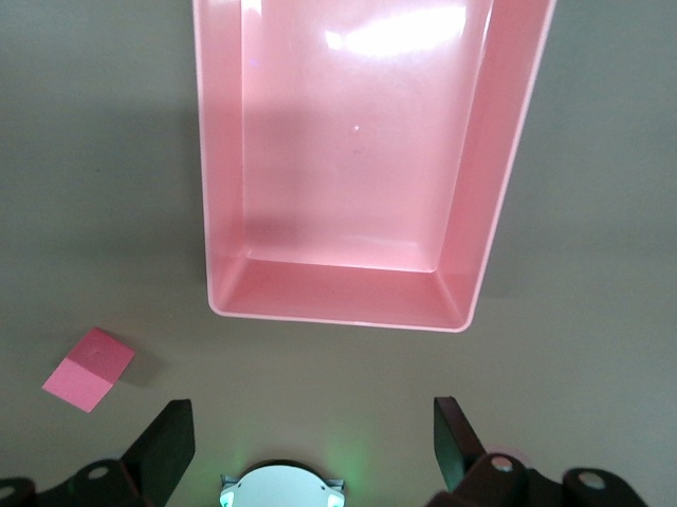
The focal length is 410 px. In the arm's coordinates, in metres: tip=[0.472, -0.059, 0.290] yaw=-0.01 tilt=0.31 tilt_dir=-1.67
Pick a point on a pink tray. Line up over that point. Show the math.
Pink tray: pixel (361, 121)
Going straight down, the gripper lands at: (334, 198)
Error right in the image ≈ 0.028 m
Error up in the image ≈ 0.077 m
Image right, in the arm's axes = (cos(yaw), sin(yaw)) = (cos(-0.01), sin(-0.01)) = (1.000, -0.010)
Image up, in the arm's axes = (-sin(yaw), cos(yaw)) = (0.010, 1.000)
Move = error right * image right + error up * image up = 0.028 * (1.000, -0.010) + 0.077 * (0.010, 1.000) = (0.029, 0.077) m
New position = tip + move = (0.472, -0.059) + (0.029, 0.077) = (0.501, 0.018) m
Distance to move = sqrt(0.029^2 + 0.077^2) = 0.082 m
Lined up to begin with (within 0.02 m)? 0.082 >= 0.02, so no
